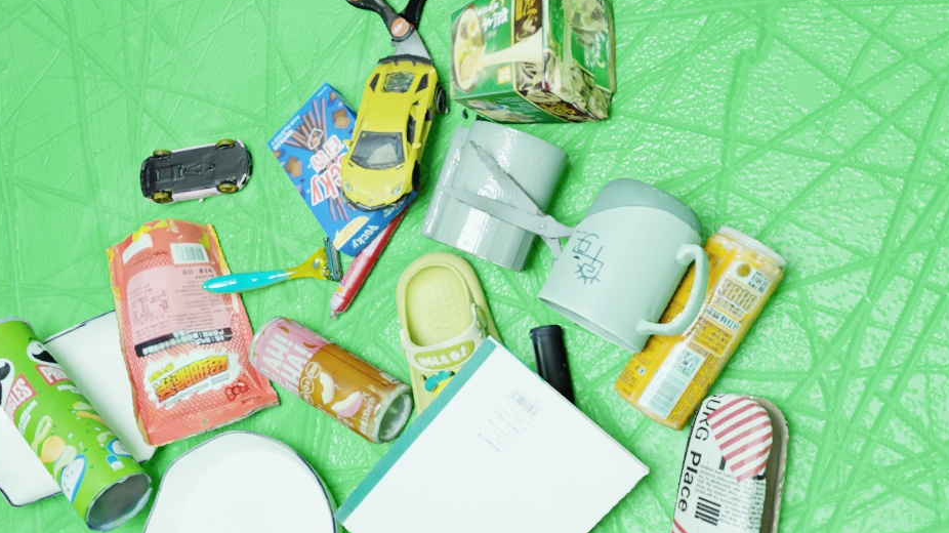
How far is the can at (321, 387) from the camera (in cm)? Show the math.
Opposite edges: (257, 334), (406, 423)
Actual size ≈ 15.2 cm
Apparent size = √((406 - 257)² + (423 - 334)²) = 174 px
Focal length ≈ 940 px
Depth = focal length × actual size / apparent size = 940 × 15.2 / 174 = 82.1 cm
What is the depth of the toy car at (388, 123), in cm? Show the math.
Opposite edges: (418, 57), (370, 209)
Actual size ≈ 13.8 cm
Apparent size = √((418 - 370)² + (209 - 57)²) = 159 px
Depth = focal length × actual size / apparent size = 940 × 13.8 / 159 = 81.6 cm
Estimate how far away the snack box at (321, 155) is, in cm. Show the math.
Opposite edges: (296, 112), (382, 230)
Actual size ≈ 13.4 cm
Apparent size = √((382 - 296)² + (230 - 112)²) = 146 px
Depth = focal length × actual size / apparent size = 940 × 13.4 / 146 = 86.3 cm
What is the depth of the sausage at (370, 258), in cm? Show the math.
Opposite edges: (407, 203), (338, 315)
Actual size ≈ 11.8 cm
Apparent size = √((407 - 338)² + (315 - 203)²) = 132 px
Depth = focal length × actual size / apparent size = 940 × 11.8 / 132 = 84.0 cm
